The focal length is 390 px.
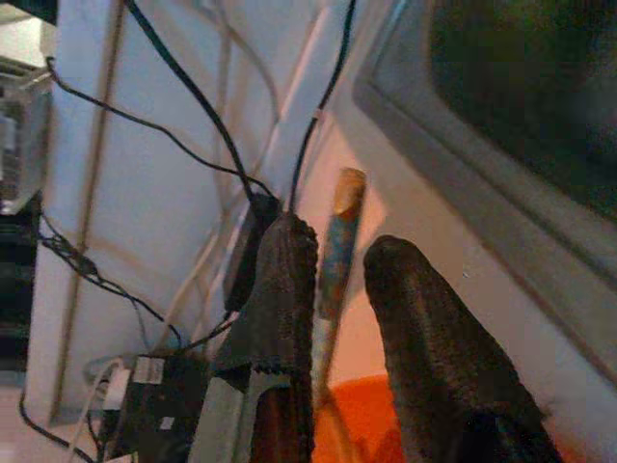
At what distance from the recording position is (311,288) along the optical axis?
0.272ft

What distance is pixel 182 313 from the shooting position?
522mm

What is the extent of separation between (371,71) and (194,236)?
0.269 m

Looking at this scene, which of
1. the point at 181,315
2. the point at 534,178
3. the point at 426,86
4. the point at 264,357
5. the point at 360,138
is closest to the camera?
the point at 264,357

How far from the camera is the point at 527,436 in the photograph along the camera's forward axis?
0.056 m

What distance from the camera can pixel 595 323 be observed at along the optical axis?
12.0 centimetres

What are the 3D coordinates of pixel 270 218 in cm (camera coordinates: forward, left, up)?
(41.5, 4.2, 2.0)

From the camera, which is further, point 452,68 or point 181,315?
point 181,315

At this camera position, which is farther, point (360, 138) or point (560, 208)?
point (360, 138)

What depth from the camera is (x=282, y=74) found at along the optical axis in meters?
0.375

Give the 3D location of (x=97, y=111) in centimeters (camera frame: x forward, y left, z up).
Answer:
(35.3, 19.2, 11.5)

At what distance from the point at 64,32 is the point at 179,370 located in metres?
0.402

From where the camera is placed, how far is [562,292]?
5.18 inches

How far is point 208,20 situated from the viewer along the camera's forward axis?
0.324 meters

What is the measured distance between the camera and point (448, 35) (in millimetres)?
260

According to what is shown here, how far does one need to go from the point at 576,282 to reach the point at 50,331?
56.0 centimetres

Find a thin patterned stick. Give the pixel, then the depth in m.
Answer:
[333,261], 0.106 m

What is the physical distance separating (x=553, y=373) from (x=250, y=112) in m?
0.336
